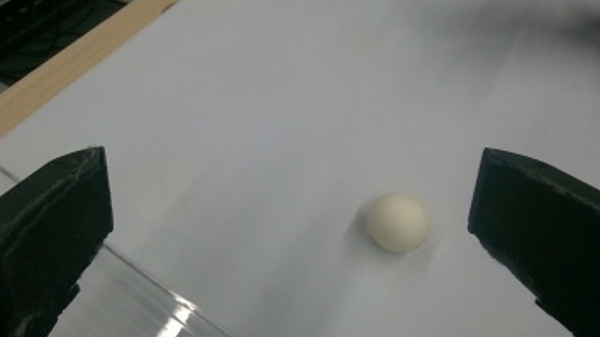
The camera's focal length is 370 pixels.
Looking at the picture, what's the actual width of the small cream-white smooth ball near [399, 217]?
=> Measured across, the small cream-white smooth ball near [399, 217] comes to 4.0 cm.
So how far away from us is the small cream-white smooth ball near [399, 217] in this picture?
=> The small cream-white smooth ball near [399, 217] appears at a camera distance of 24.0 cm.
